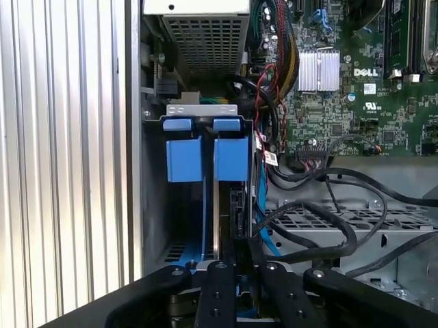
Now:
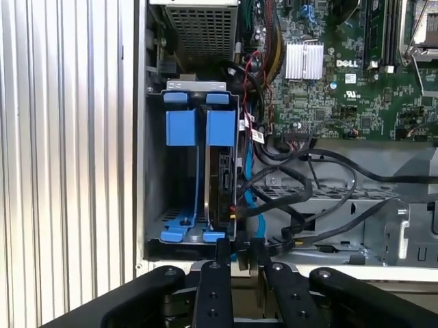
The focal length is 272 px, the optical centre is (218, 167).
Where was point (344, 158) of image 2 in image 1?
[365, 177]
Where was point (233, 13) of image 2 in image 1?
[243, 22]
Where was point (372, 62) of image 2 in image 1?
[395, 71]
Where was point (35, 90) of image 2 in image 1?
[23, 110]
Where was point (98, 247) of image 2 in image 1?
[95, 279]
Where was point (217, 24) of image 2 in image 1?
[224, 36]
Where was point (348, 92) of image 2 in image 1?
[367, 104]
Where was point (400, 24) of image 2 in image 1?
[423, 27]
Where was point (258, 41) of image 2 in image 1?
[266, 50]
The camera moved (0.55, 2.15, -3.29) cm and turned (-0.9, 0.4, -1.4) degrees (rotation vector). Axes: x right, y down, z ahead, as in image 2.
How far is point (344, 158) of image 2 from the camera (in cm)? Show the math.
Same point in image 1: (365, 177)
Lens distortion: small
Corrected for the turn = (365, 177) rotated by (0.9, -0.4, 1.4) degrees = (362, 176)
Disparity in x = 362 − 344 = 18 px
Pixels from centre = 362 − 218 = 144 px
Depth = (focal length × move right − pixels from centre × move ahead) / disparity = (272 × 0.55 − 144 × (-3.29)) / 18 = (149.6 − (-473.76)) / 18 = 623.36 / 18 = 34.6 cm
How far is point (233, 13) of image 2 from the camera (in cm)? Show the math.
Same point in image 1: (243, 22)
Lens distortion: small
Corrected for the turn = (243, 22) rotated by (0.9, -0.4, 1.4) degrees = (245, 17)
Disparity in x = 245 − 233 = 12 px
Pixels from centre = 245 − 218 = 27 px
Depth = (focal length × move right − pixels from centre × move ahead) / disparity = (272 × 0.55 − 27 × (-3.29)) / 12 = (149.6 − (-88.83)) / 12 = 238.43 / 12 = 19.9 cm
